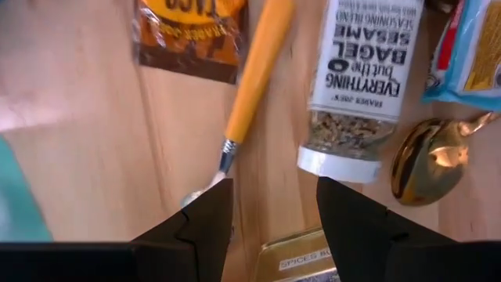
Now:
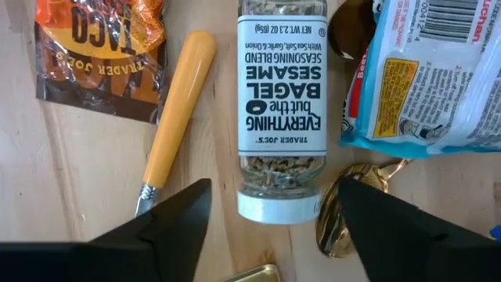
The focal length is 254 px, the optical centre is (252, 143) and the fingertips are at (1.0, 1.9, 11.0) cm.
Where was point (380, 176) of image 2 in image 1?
[462, 130]
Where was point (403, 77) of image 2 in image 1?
out of view
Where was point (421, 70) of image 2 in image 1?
out of view
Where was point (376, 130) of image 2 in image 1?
[467, 83]
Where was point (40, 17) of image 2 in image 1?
out of view
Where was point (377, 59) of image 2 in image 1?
[479, 4]
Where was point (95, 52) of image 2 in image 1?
[184, 18]
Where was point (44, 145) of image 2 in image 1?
[137, 103]
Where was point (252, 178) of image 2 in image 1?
[319, 133]
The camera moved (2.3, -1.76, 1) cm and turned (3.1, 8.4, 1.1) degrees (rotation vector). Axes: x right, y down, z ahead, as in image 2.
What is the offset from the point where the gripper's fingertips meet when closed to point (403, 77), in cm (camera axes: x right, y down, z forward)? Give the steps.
In image 1: out of view, so can't triangulate
Estimated depth ≈ 11.8 cm
Right of the camera = (x - centre x) · depth / focal length = (403 - 252) · 11.8 / 254 = 7.0 cm
Down from the camera = (y - centre y) · depth / focal length = (77 - 143) · 11.8 / 254 = -3.1 cm
Offset = (right, down, depth) - fingertips = (7.0, -3.1, 11.8) - (1.0, 1.9, 11.0) = (6.0, -5.0, 0.8) cm
Would closing now pinch that exact spot? no
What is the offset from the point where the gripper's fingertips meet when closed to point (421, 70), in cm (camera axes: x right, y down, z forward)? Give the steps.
In image 1: out of view, so can't triangulate
Estimated depth ≈ 11.4 cm
Right of the camera = (x - centre x) · depth / focal length = (421 - 252) · 11.4 / 254 = 7.6 cm
Down from the camera = (y - centre y) · depth / focal length = (70 - 143) · 11.4 / 254 = -3.3 cm
Offset = (right, down, depth) - fingertips = (7.6, -3.3, 11.4) - (1.0, 1.9, 11.0) = (6.6, -5.2, 0.4) cm
Would closing now pinch that exact spot? no
